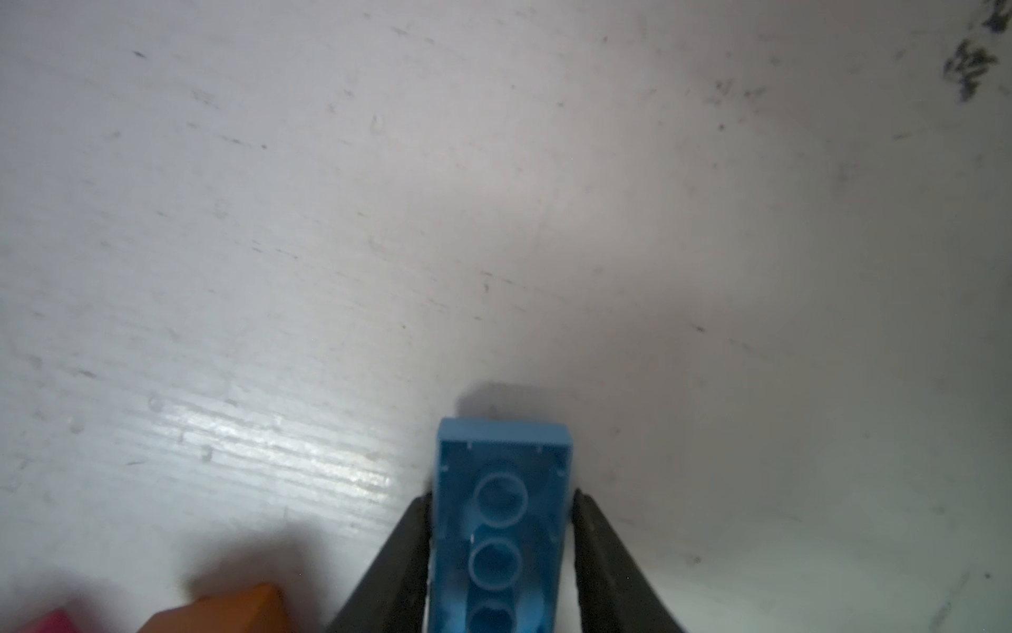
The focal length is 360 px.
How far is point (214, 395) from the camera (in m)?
0.09
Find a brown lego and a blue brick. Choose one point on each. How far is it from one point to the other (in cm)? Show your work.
Brown lego: at (247, 612), depth ≈ 8.8 cm
Blue brick: at (500, 491), depth ≈ 8.5 cm
Difference across the image ≈ 6.9 cm
Depth difference = 8.8 − 8.5 = 0.3 cm
Total distance = √(difference across the image² + depth difference²) = √(6.9² + 0.3²) = 6.9 cm
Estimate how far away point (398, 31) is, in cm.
8.0
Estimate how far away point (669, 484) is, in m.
0.10
